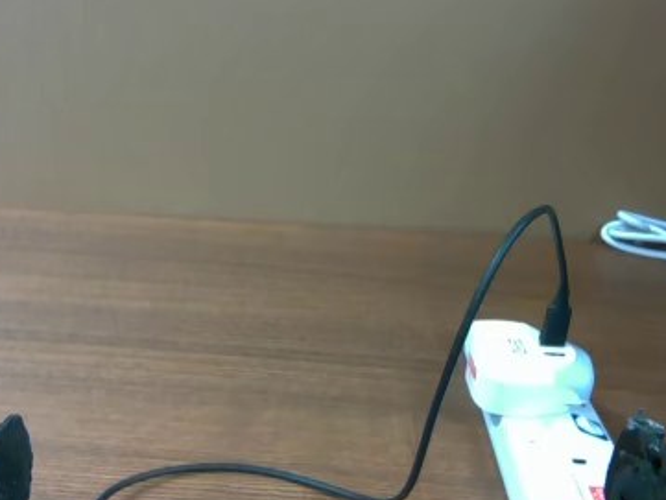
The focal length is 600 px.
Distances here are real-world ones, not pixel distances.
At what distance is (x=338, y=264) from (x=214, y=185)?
0.542ft

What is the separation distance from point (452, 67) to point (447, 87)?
20 mm

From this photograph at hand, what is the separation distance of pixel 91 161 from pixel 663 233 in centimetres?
59.9

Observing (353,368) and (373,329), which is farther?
(373,329)

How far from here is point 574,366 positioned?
34.9 cm

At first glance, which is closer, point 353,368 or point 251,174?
point 353,368

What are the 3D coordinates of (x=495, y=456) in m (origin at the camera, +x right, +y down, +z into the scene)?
(0.096, 0.122, 0.356)

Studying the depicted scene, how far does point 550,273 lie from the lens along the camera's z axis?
0.576 m

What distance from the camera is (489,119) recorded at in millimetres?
600

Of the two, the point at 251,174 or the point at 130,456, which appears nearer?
the point at 130,456

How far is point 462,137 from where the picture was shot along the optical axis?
23.95 inches

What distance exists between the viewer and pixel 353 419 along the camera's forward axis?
1.237 feet

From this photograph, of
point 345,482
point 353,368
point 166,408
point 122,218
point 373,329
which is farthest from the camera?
point 122,218

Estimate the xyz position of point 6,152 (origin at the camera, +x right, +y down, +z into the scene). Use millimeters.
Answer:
(-336, -101, 604)

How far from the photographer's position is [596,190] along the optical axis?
638 millimetres

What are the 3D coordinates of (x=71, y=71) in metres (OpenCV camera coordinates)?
(-0.254, -0.173, 0.569)

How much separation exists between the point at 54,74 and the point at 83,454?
1.286ft

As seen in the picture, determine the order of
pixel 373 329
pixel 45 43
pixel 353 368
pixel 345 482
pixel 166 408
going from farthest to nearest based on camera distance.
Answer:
pixel 45 43, pixel 373 329, pixel 353 368, pixel 166 408, pixel 345 482

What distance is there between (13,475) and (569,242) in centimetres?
63.5

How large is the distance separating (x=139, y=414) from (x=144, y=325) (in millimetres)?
99

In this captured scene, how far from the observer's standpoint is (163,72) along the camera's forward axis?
22.51 inches

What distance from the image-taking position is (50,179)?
618mm

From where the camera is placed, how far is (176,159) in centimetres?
61.1
